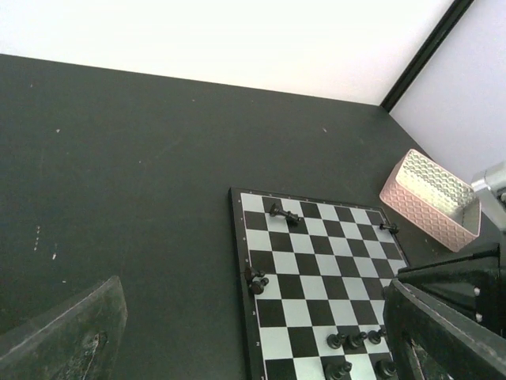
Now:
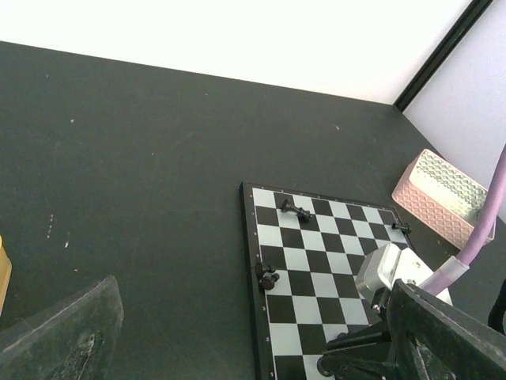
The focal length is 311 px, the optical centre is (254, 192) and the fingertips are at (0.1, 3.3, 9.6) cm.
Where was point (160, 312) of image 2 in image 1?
[151, 320]
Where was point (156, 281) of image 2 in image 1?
[146, 289]
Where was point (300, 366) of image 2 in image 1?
[290, 369]
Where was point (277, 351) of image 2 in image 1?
[268, 355]
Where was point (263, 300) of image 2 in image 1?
[253, 305]
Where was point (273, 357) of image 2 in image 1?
[264, 361]
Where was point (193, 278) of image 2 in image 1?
[183, 285]
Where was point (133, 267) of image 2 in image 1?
[122, 276]
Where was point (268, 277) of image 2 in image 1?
[257, 282]
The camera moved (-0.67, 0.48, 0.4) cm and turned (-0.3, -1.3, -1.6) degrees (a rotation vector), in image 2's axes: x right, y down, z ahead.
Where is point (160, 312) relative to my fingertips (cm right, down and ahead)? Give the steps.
In image 1: (151, 320)
Lens distortion: small
Without the rotation = (151, 320) rotated by (0.3, 1.3, 1.6) degrees = (156, 314)
Shift in x = 156 - 160 = -4 px, too small to triangulate
Depth ≈ 30.7 cm
Right of the camera ≈ -9.3 cm
Down from the camera ≈ 12.0 cm
Offset = (right, down, depth) - fingertips = (-9.3, 12.0, 30.7) - (0.1, 3.3, 9.6) = (-9.4, 8.7, 21.1) cm
Between the fingers? no
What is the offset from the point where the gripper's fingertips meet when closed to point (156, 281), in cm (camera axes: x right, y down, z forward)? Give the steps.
In image 1: (146, 289)
Lens distortion: small
Without the rotation = (146, 289) rotated by (0.3, 1.3, 1.6) degrees = (151, 284)
Shift in x = 151 - 156 = -5 px, too small to triangulate
Depth ≈ 32.7 cm
Right of the camera = (x - centre x) * depth / focal length = (156 - 254) * 32.7 / 311 = -10.3 cm
Down from the camera = (y - centre y) * depth / focal length = (281 - 192) * 32.7 / 311 = 9.4 cm
Offset = (right, down, depth) - fingertips = (-10.3, 9.4, 32.7) - (0.1, 3.3, 9.6) = (-10.4, 6.1, 23.1) cm
Between the fingers? no
